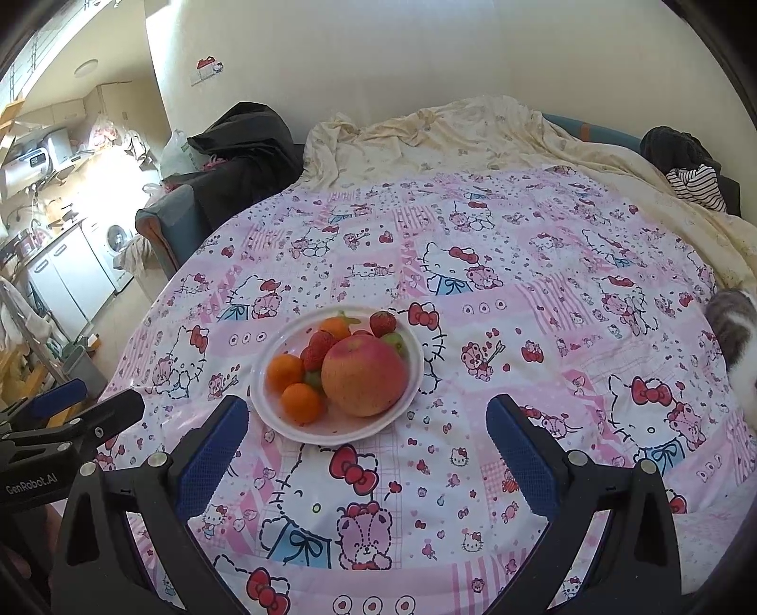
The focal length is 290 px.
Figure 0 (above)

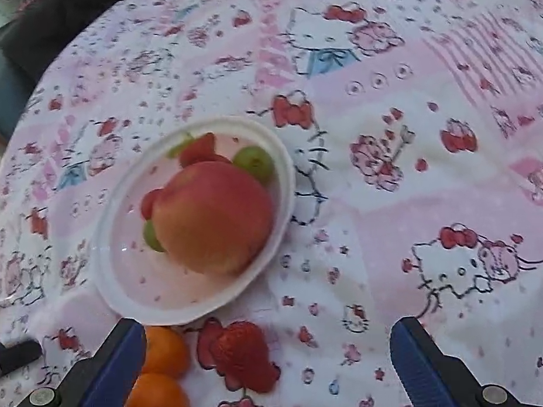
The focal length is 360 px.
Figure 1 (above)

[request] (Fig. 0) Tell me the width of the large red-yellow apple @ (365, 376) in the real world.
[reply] Roughly 8.2 cm
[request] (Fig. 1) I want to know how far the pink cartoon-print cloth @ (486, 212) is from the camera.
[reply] Roughly 19.4 cm
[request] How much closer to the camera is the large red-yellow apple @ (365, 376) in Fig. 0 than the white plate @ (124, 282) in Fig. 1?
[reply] 4.2 cm
